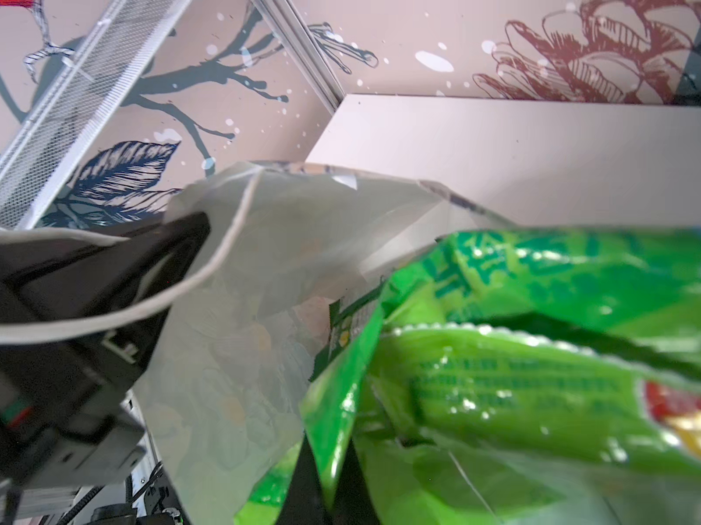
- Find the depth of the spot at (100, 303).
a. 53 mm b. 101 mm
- b
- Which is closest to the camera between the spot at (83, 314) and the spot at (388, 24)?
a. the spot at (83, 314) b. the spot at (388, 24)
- a
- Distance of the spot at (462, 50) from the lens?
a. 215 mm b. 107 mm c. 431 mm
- c
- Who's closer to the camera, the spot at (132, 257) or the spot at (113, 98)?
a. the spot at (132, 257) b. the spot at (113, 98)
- a
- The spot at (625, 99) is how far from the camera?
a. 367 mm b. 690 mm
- a
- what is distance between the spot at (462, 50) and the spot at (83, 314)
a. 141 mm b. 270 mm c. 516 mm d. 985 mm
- c
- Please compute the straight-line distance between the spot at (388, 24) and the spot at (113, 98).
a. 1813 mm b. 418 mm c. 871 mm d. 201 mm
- b
